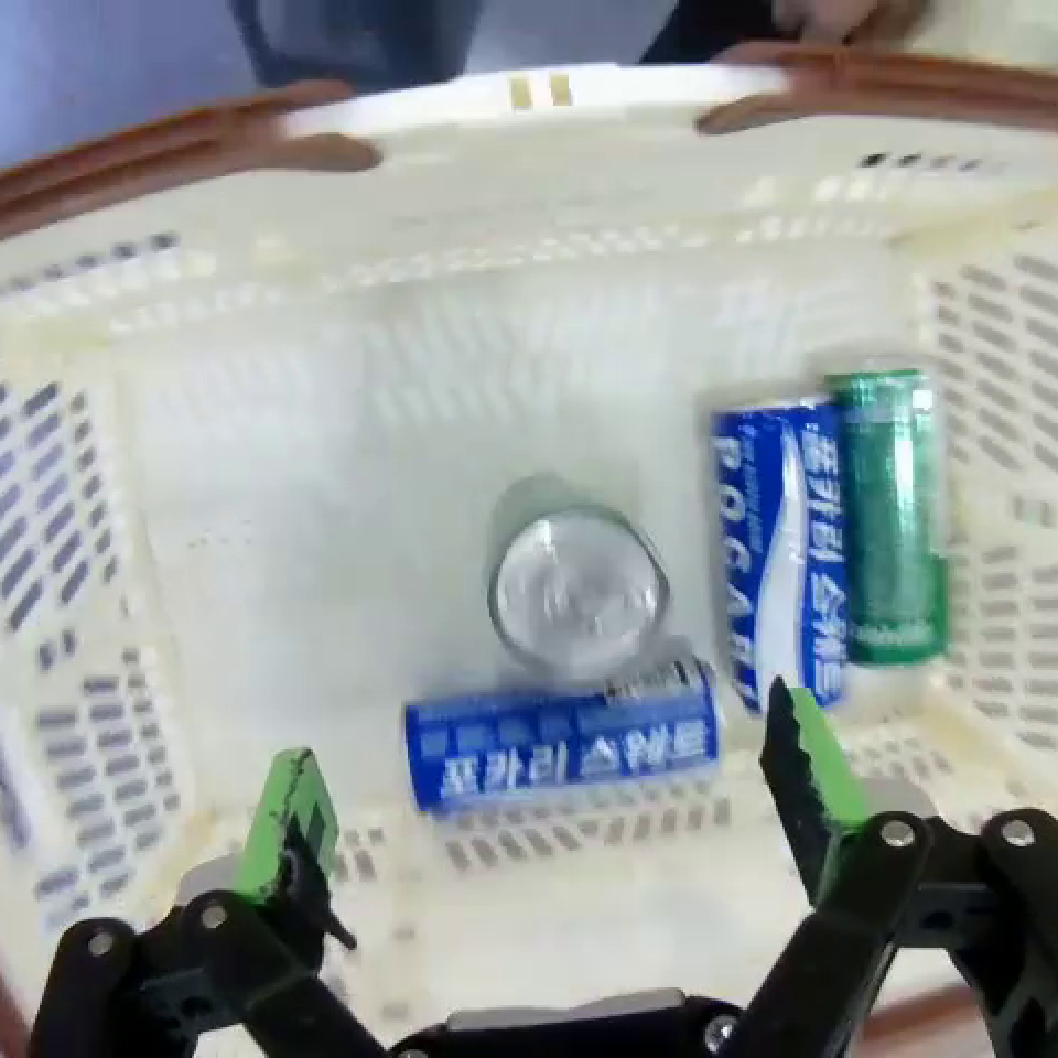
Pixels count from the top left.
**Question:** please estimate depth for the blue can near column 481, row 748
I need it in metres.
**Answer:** The blue can near column 481, row 748 appears at a camera distance of 0.32 metres.

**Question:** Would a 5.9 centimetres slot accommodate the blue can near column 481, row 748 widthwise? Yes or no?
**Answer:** Yes.

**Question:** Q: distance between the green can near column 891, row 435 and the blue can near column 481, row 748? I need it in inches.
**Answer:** The direct distance between the green can near column 891, row 435 and the blue can near column 481, row 748 works out to 8 inches.

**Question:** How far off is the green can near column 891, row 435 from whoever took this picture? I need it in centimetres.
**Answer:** Relative to the camera, the green can near column 891, row 435 sits at a depth of 30 centimetres.

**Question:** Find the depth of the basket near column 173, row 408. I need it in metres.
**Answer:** Looking through the camera, the basket near column 173, row 408 is about 0.33 metres away.

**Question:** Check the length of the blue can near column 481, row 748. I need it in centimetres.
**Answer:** The object referred to as the blue can near column 481, row 748 is roughly 13 centimetres long.

